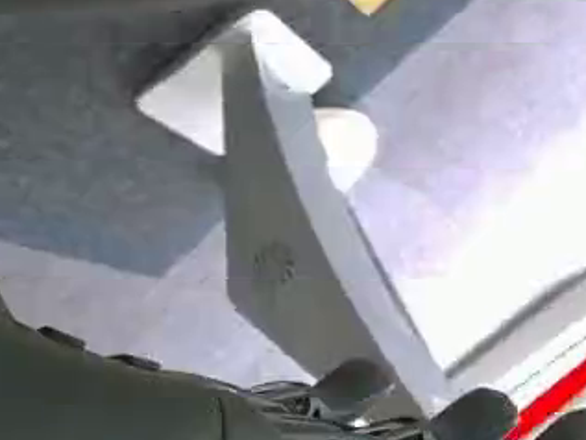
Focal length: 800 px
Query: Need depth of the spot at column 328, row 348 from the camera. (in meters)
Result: 1.270 m
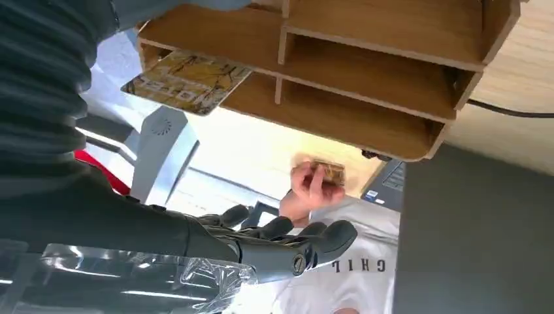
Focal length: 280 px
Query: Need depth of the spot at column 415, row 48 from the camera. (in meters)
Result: 0.136 m
